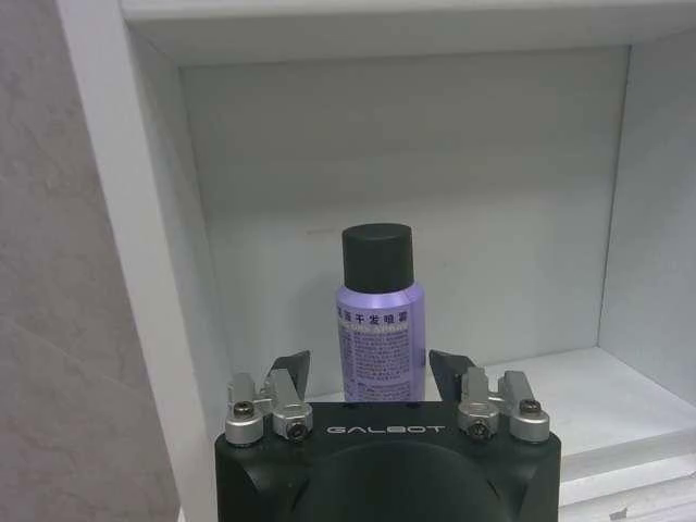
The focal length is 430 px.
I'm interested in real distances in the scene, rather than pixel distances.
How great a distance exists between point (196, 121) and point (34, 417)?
0.690 feet

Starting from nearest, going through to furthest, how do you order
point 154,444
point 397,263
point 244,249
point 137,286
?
point 137,286 → point 397,263 → point 244,249 → point 154,444

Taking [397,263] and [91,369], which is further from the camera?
[91,369]

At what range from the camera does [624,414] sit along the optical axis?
0.821 ft

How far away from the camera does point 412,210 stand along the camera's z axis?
25.9 cm

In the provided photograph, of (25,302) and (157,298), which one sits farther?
(25,302)

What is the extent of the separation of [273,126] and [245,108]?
0.017 meters

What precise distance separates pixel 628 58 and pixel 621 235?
110 mm

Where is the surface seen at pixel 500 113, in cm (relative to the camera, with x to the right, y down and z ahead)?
(9.0, -9.1, 25.4)

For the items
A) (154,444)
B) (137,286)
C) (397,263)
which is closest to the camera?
(137,286)

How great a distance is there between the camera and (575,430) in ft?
0.794

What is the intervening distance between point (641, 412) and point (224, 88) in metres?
0.300

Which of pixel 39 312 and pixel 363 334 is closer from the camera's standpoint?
pixel 363 334

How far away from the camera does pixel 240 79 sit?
22.3cm

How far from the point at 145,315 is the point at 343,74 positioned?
6.26 inches

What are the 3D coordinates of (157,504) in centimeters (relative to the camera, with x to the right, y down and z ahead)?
(-13.2, 16.4, 29.1)

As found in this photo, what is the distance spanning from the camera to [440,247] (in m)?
0.269

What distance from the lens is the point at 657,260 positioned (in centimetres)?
25.9

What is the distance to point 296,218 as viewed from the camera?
0.247 meters

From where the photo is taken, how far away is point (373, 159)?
0.247 metres

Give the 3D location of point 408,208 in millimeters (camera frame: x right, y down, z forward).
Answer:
(35, -35, 258)

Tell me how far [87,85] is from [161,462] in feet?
0.791

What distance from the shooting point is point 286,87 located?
22.9 cm
